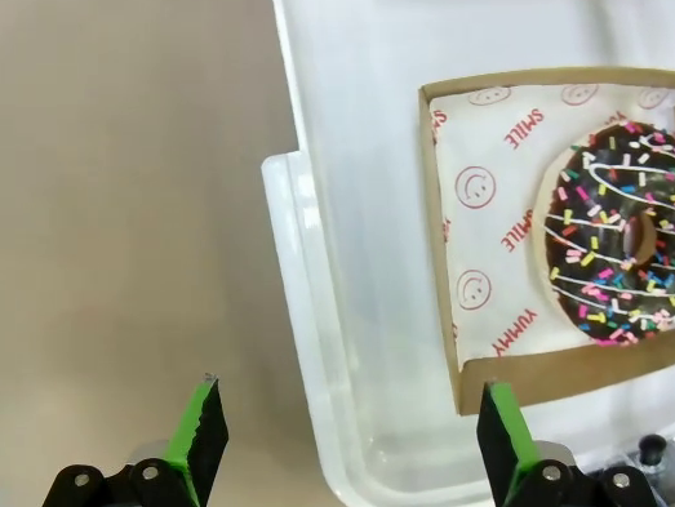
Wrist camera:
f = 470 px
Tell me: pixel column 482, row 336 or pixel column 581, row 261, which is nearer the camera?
pixel column 581, row 261
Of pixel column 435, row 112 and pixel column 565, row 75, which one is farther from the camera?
pixel column 435, row 112
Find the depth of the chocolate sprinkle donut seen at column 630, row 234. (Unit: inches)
roughly 6.7 inches
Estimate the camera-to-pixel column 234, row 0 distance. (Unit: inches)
roughly 7.3 inches
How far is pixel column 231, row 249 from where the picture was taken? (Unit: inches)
roughly 8.1 inches
